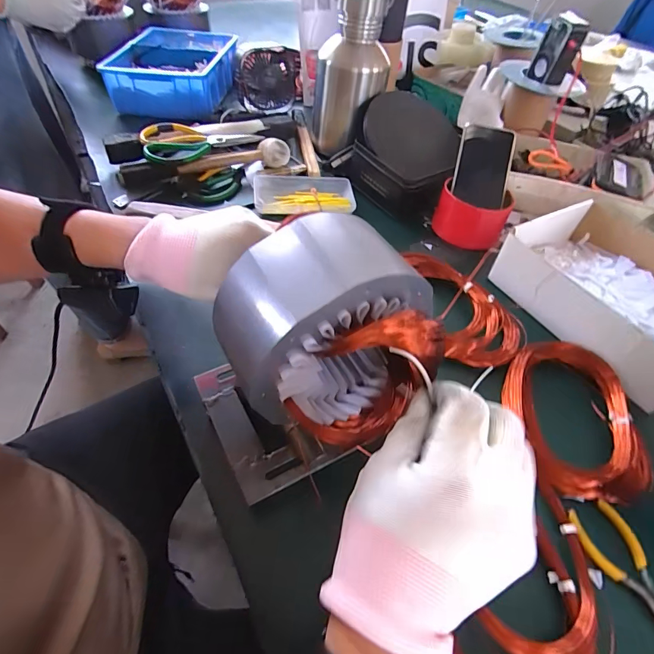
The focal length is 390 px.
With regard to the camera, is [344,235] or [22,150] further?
[22,150]

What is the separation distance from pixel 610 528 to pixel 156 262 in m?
0.444

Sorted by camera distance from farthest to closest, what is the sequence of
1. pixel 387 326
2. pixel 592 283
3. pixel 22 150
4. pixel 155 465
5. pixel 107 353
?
1. pixel 107 353
2. pixel 22 150
3. pixel 155 465
4. pixel 592 283
5. pixel 387 326

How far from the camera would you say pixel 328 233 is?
0.267 m

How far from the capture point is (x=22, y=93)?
2.776ft

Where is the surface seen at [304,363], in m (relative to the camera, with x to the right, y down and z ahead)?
(-0.015, 0.024, 0.251)

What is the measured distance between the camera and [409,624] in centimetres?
16.9

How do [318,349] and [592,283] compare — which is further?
[592,283]

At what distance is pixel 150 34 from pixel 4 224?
0.860 metres

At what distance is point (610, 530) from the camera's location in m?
0.337

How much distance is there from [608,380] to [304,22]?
906 mm

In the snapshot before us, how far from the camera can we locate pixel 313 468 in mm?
326

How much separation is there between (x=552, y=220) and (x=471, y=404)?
44.3 cm

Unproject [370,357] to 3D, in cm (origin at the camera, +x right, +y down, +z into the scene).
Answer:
(3.5, 2.5, 32.1)

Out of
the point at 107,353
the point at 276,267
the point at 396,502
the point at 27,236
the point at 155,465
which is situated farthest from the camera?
the point at 107,353

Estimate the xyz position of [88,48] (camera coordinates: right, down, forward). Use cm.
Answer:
(-55.2, -64.4, 90.4)

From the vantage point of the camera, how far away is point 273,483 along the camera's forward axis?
316 mm

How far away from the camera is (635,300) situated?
0.468 meters

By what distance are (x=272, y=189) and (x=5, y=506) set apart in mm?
532

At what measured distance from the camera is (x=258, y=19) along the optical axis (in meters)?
1.356

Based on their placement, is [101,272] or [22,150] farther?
[22,150]

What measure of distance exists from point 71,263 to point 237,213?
15.3 centimetres

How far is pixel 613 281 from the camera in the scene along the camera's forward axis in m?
0.489
